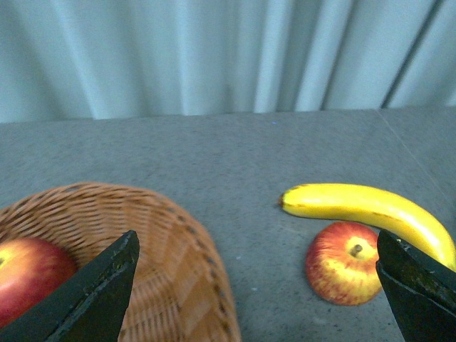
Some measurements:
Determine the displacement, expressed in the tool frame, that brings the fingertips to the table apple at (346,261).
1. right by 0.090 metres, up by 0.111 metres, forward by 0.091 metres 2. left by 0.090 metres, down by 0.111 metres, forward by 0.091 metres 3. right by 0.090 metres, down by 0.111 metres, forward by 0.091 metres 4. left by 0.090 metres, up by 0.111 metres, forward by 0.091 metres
3

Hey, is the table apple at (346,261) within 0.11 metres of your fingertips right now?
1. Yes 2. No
2

